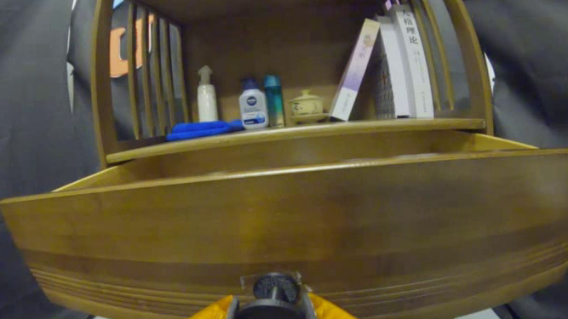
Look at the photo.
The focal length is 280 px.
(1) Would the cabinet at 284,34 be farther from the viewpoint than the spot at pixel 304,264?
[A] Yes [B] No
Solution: A
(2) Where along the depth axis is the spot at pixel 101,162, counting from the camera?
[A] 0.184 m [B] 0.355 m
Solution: B
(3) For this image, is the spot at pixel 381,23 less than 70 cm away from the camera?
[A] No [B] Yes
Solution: B
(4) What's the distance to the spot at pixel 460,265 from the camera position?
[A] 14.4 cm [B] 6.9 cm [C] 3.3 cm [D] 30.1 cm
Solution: A
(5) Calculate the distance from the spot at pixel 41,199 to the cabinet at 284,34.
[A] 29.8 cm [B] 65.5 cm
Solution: B
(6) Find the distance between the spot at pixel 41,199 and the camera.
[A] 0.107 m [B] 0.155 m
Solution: B
